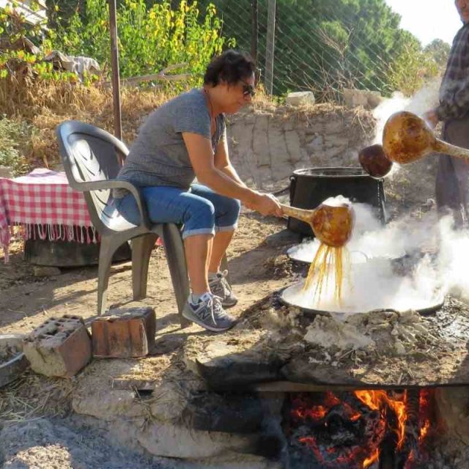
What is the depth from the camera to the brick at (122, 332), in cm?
317.4
